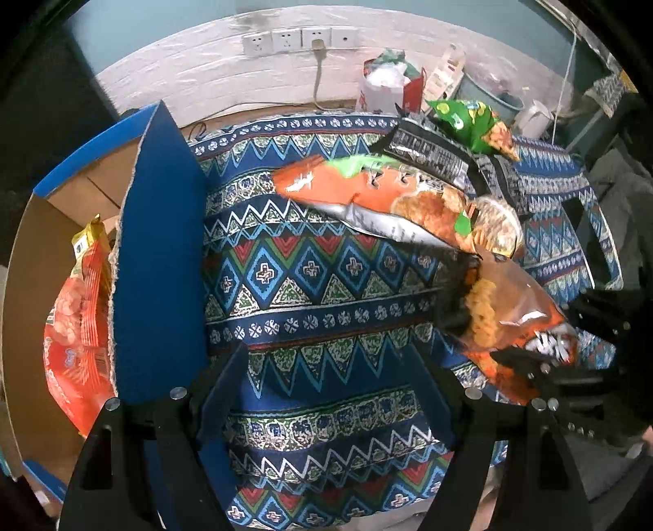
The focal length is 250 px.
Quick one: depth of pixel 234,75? 563 mm
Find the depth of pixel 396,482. 141 mm
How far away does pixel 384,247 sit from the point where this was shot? 218 mm
